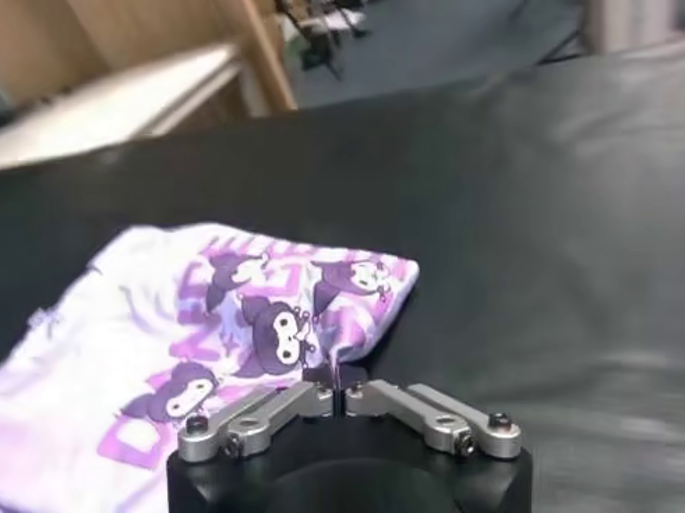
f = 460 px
Tell me: the spot at pixel column 498, row 62 or the printed fabric seen at column 225, row 335, which is nearer the camera? Format: JSON
=> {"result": "printed fabric seen at column 225, row 335"}
Please determine how far apart the printed fabric seen at column 225, row 335 and the spot at pixel column 663, row 213 are. In cm, please. Format: JSON
=> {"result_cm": 25}
What's the distance between the spot at pixel column 613, row 488 and the spot at pixel column 656, row 220 in cm? Format: JSON
=> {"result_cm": 16}
Is the spot at pixel column 613, row 488 at a shallower depth than the spot at pixel column 663, row 213? Format: JSON
=> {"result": true}
